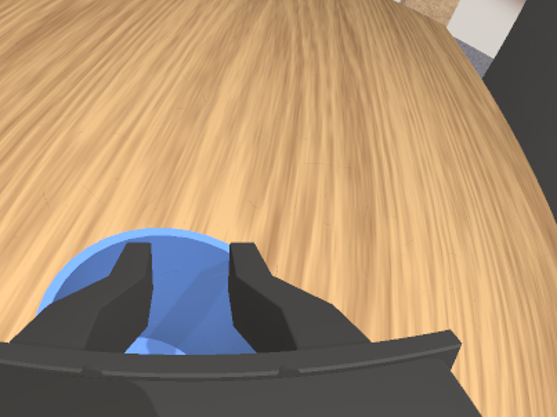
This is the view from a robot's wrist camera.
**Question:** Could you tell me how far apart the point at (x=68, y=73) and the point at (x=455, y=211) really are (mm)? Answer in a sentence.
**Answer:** The point at (x=68, y=73) and the point at (x=455, y=211) sit about 369mm from each other.

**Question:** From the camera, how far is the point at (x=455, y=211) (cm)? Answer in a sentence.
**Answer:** Along the camera's viewing axis, the point at (x=455, y=211) is 36.7cm out.

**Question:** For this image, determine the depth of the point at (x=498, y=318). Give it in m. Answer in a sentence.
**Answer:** In this image, the depth of the point at (x=498, y=318) is roughly 0.299m.

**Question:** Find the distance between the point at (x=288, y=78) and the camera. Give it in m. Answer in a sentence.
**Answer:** The distance between the lens and the point at (x=288, y=78) is 0.415m.

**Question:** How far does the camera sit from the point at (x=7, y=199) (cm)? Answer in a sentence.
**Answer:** The point at (x=7, y=199) is at a depth of 20.6cm.

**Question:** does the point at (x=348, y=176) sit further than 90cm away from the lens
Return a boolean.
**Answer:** false

